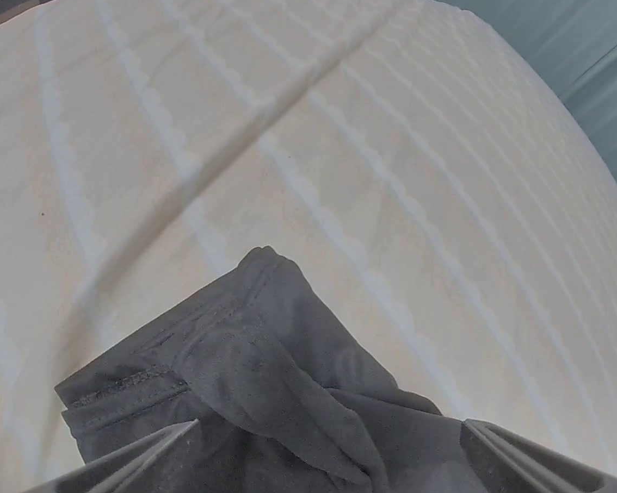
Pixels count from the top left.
The spot at <384, 285> has a depth from the camera of 7.7 inches.
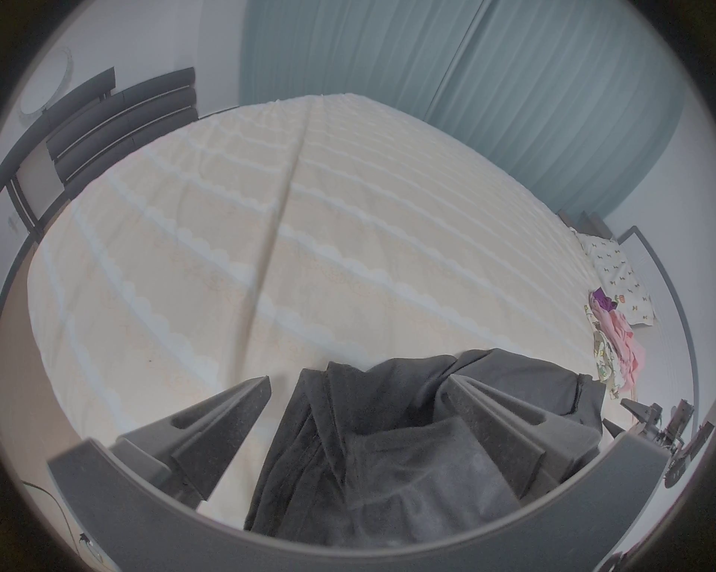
The spot at <418, 242> has a depth from the camera of 9.3 inches.
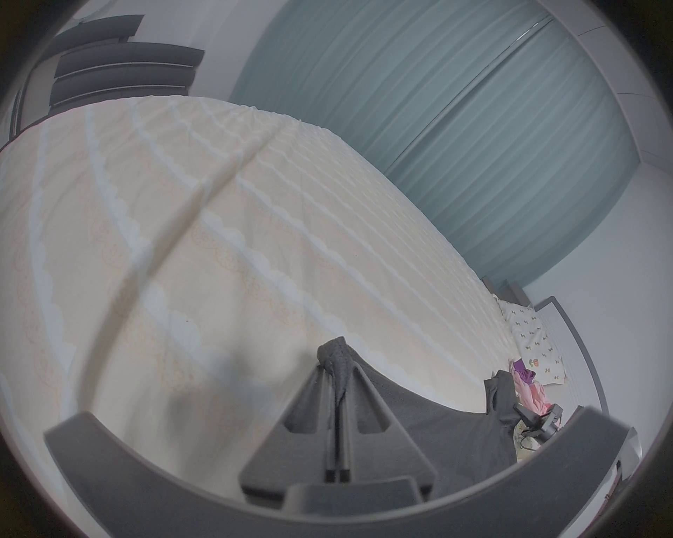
The spot at <455, 234> has a depth from the camera of 50.6 inches.
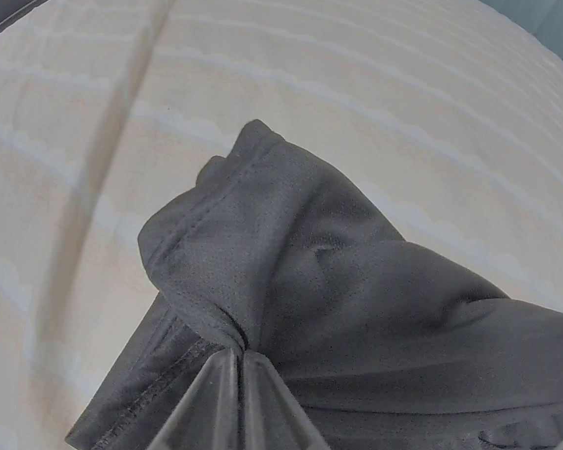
The spot at <54, 305> has a depth from the camera of 3.8 inches.
